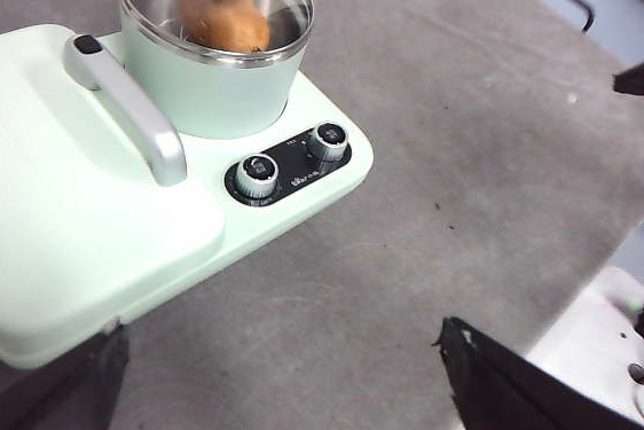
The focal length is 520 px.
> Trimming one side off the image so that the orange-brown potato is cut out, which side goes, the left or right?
left
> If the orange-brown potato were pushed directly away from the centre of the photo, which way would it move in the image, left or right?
left
